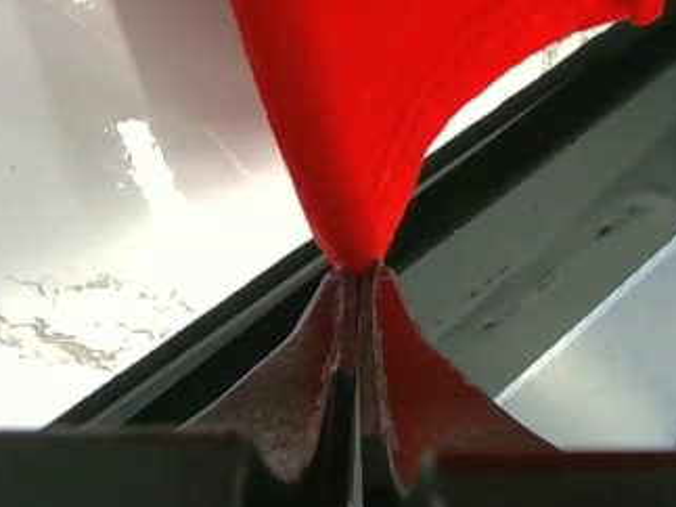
**Question:** Give the depth of point column 97, row 252 relative to the camera. (in centimeters)
**Answer:** 16.0 centimeters.

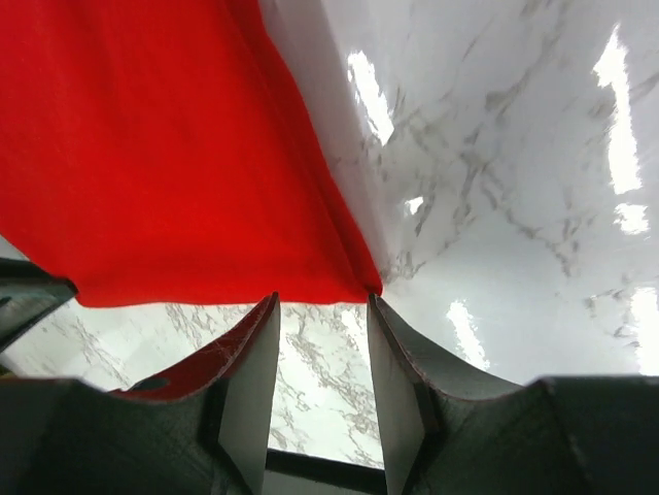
**Question:** Give the depth of point column 308, row 17 relative to the camera. (in centimeters)
**Answer:** 12.4 centimeters.

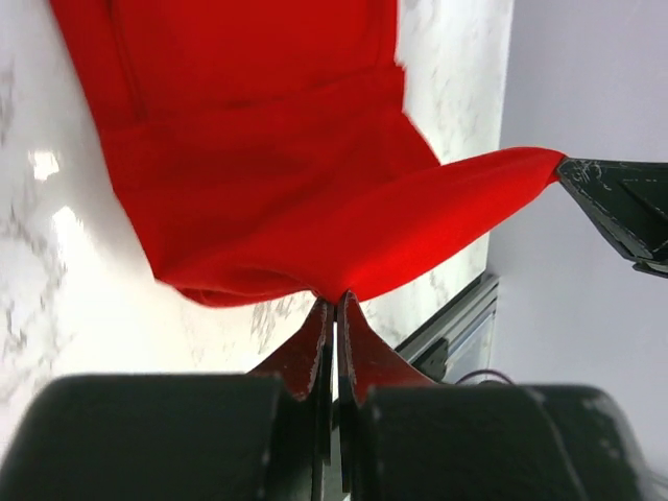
**Question:** Give the depth of point column 136, row 191 relative to the camera. (in centimeters)
**Answer:** 21.6 centimeters.

